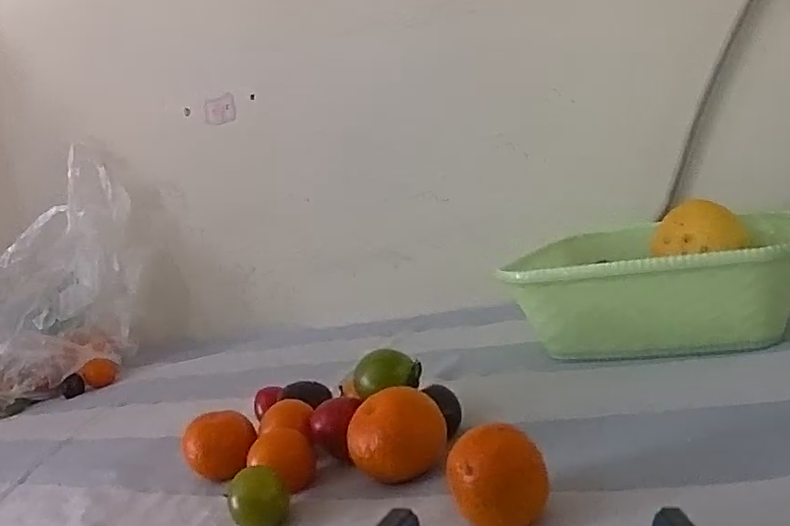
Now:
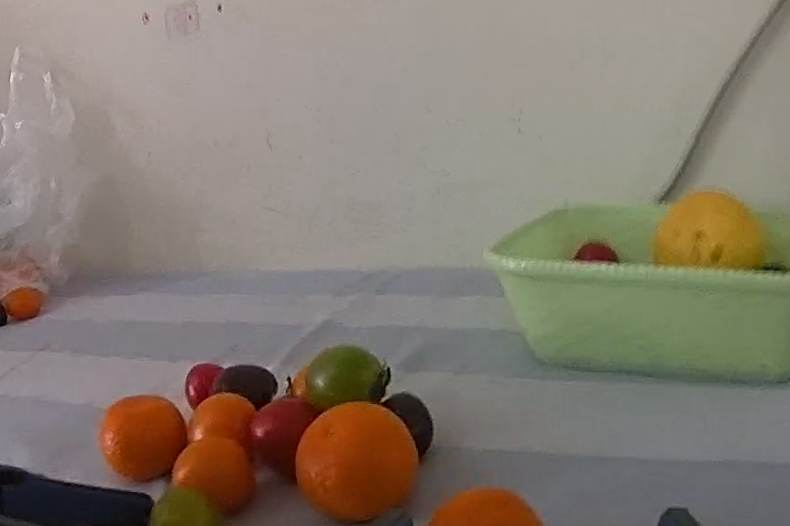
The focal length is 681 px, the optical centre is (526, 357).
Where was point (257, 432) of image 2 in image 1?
[316, 425]
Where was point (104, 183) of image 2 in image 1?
[162, 261]
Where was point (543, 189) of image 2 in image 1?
[554, 223]
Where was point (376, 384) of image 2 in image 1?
[409, 375]
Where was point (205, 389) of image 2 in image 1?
[270, 402]
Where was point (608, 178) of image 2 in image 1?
[610, 206]
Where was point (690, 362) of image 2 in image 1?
[681, 340]
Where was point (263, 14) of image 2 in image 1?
[290, 97]
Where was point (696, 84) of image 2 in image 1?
[675, 111]
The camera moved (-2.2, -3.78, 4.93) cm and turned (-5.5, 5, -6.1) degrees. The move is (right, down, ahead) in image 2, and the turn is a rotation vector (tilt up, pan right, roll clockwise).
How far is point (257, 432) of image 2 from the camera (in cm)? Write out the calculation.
Match in image 1: (316, 425)
Lens distortion: too large to triangulate
Depth by eye ≈ 24.1 cm
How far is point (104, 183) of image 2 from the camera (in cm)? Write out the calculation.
Match in image 1: (162, 261)
Lens distortion: too large to triangulate
Depth by eye ≈ 51.8 cm
